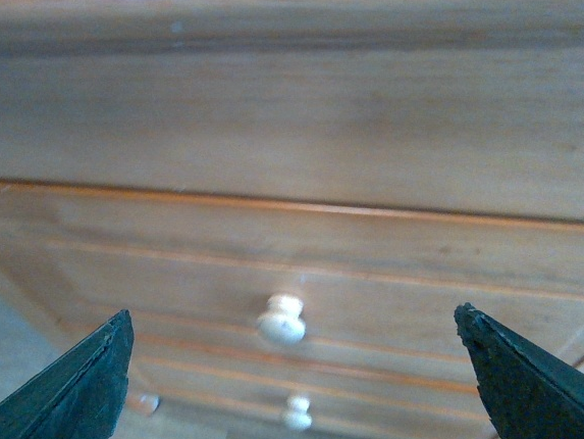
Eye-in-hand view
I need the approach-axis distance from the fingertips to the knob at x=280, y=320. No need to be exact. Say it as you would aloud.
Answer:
eight centimetres
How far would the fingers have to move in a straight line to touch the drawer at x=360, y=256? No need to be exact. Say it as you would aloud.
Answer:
eight centimetres
